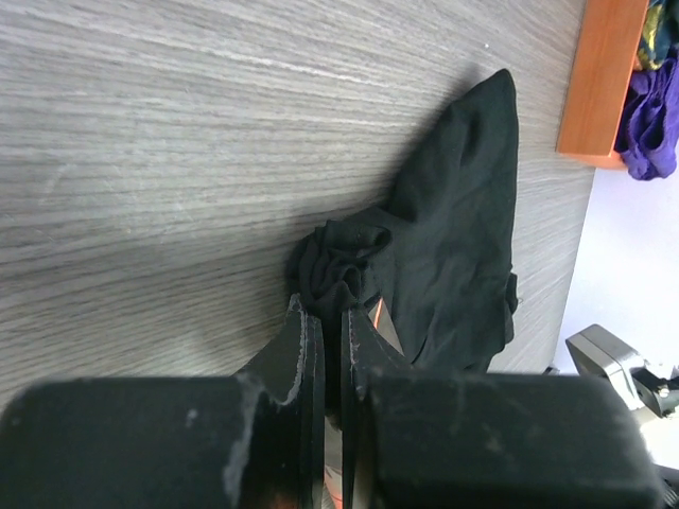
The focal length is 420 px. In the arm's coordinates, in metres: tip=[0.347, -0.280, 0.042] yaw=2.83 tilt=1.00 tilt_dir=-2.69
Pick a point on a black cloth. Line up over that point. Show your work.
Black cloth: pixel (430, 251)
Where the gripper would land: (278, 290)
Offset right in the picture ~ 0.104 m
Offset up in the picture ~ -0.001 m
Picture right, in the arm's axes = (cos(yaw), sin(yaw)) = (cos(2.83), sin(2.83)) = (-0.952, 0.307)
Picture up, in the arm's axes = (-sin(yaw), cos(yaw)) = (-0.307, -0.952)
Move = offset right * picture right + offset up * picture up = 0.104 * (-0.952, 0.307) + (-0.001) * (-0.307, -0.952) = (-0.099, 0.033) m
Goal = tip + move = (0.347, -0.280) + (-0.099, 0.033) = (0.248, -0.247) m
Distance to move = sqrt((-0.099)**2 + 0.033**2) = 0.104 m
Lined up already (within 0.02 m)? 0.104 >= 0.02, so no
